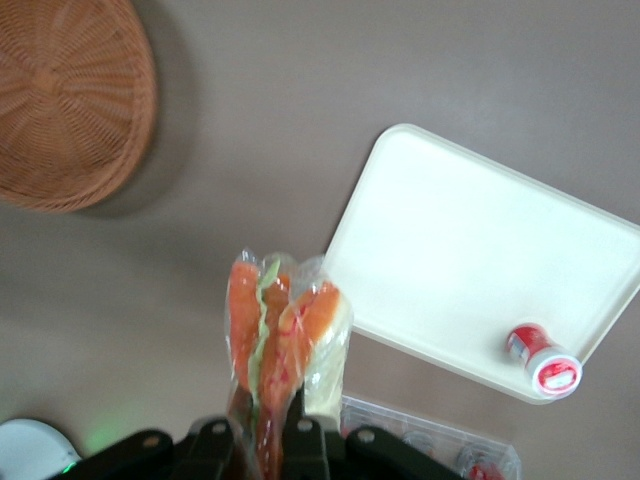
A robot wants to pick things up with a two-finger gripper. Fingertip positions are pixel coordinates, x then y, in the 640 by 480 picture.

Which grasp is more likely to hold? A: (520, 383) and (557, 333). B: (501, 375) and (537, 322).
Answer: A

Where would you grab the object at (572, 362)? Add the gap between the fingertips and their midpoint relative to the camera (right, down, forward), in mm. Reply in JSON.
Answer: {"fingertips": [[517, 380], [573, 344]], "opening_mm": 79, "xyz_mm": [274, 145, 474]}

